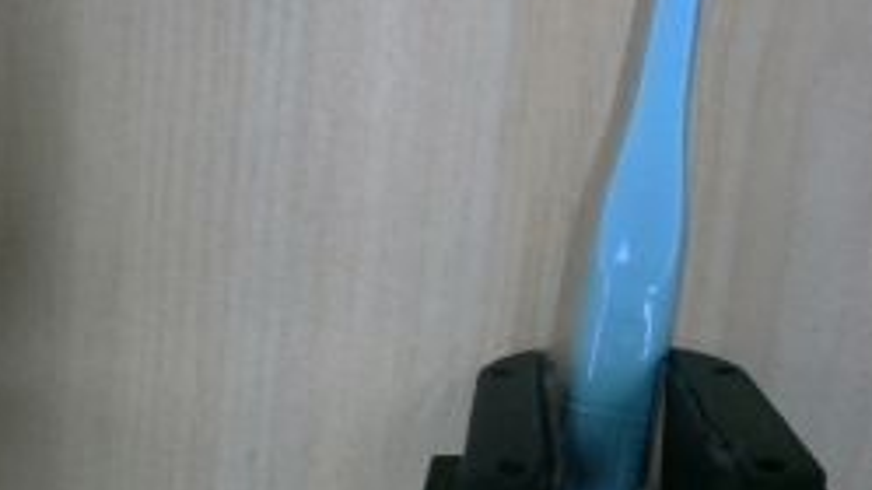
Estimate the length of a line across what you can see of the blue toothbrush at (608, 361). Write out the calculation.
Real span ≈ 1.0 cm
Edge pixels: (570, 354), (656, 370)
Span in the image = √((656 − 570)² + (370 − 354)²) = 87 px
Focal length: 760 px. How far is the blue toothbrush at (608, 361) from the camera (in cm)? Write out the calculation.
Distance from the camera = focal length × real span / span in the image = 760 × 1.0 / 87 = 8.7 cm
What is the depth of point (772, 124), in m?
0.11
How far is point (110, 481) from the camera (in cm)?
11.2
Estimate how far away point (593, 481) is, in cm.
8.9
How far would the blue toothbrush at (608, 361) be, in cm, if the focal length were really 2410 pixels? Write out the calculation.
Distance from the camera = focal length × real span / span in the image = 2410 × 1.0 / 87 = 27.7 cm
